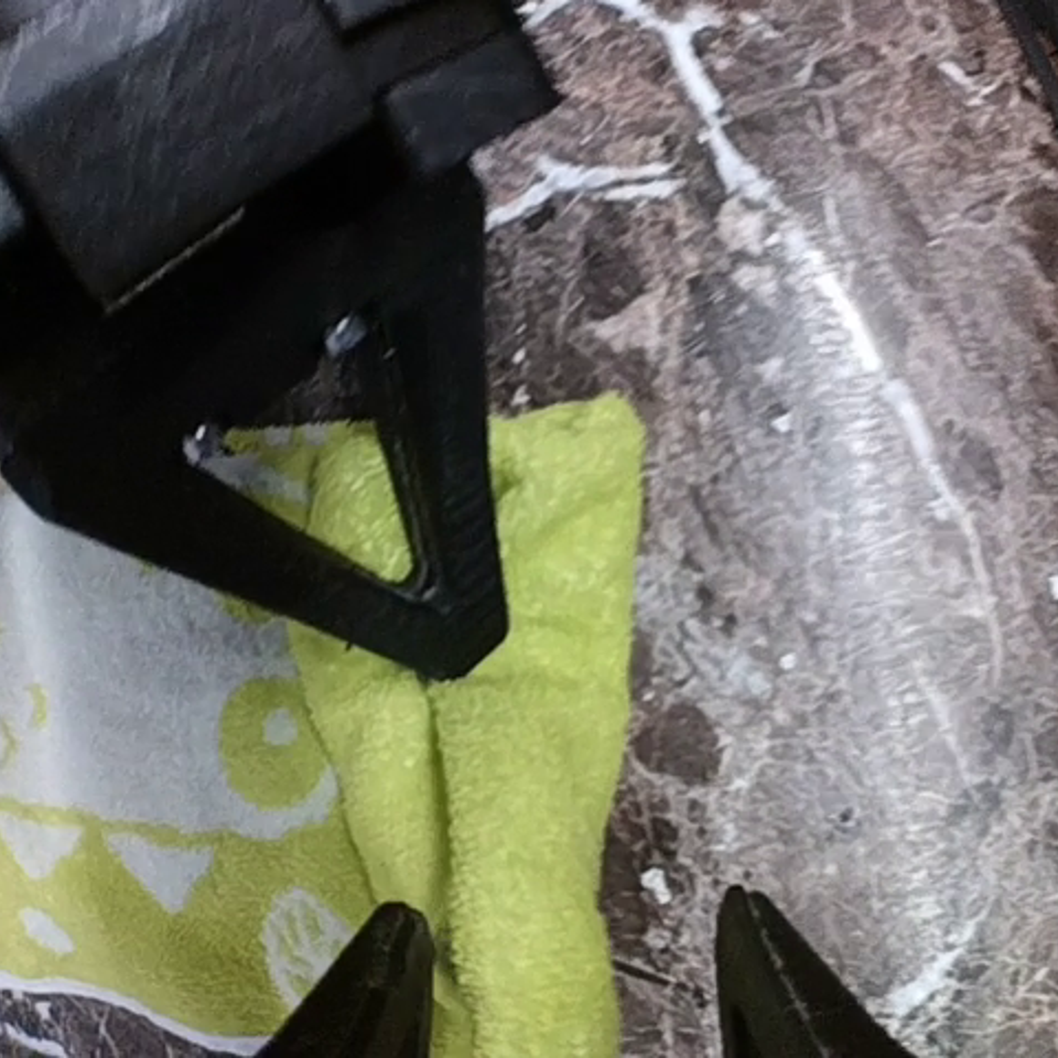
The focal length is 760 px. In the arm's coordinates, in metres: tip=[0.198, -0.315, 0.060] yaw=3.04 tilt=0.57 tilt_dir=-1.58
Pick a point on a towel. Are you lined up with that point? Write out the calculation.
Towel: pixel (150, 792)
Where the gripper would land: (581, 892)
Error right in the picture ≈ -0.089 m
Error up in the picture ≈ 0.008 m
Picture right, in the arm's axes = (cos(yaw), sin(yaw)) = (cos(3.04), sin(3.04)) = (-0.995, 0.101)
Picture up, in the arm's axes = (-sin(yaw), cos(yaw)) = (-0.101, -0.995)
Move = error right · picture right + error up · picture up = -0.089 · (-0.995, 0.101) + 0.008 · (-0.101, -0.995) = (0.088, -0.017) m
Target = tip + move = (0.198, -0.315) + (0.088, -0.017) = (0.286, -0.332) m
Distance to move = √(0.088² + (-0.017)²) = 0.090 m
Lined up (within 0.02 m)? 0.090 ≥ 0.02, so no
